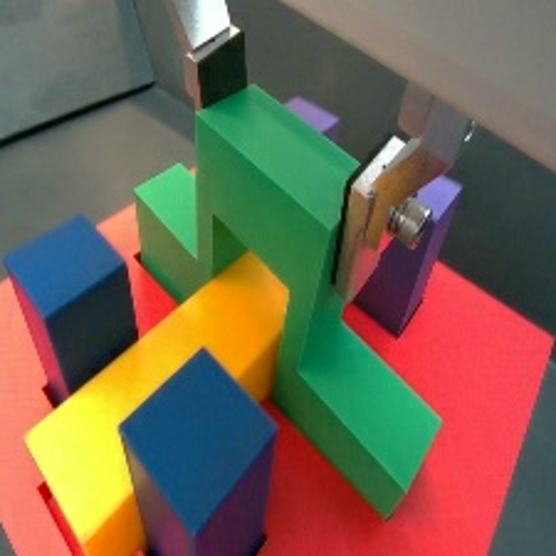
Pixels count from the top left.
How far off is the long yellow bar located at (132, 379) from whoever took this picture? I need it in centimeters. I'd say 13.6 cm.
the spot at pixel (305, 105) further from lens than the spot at pixel (67, 122)
(yes/no) No.
Find the distance between the spot at pixel (334, 384) and the camera. I need it in centimeters. Maybe 14.4 cm.
What's the camera's distance to the spot at pixel (258, 305)? I need it in centimeters. Estimated at 16.1 cm.
Report the depth value at the spot at pixel (80, 258). I need it in centimeters. Maybe 13.1 cm.
Which is the more faraway one, the spot at pixel (507, 507) or the spot at pixel (339, 250)? The more distant is the spot at pixel (507, 507).
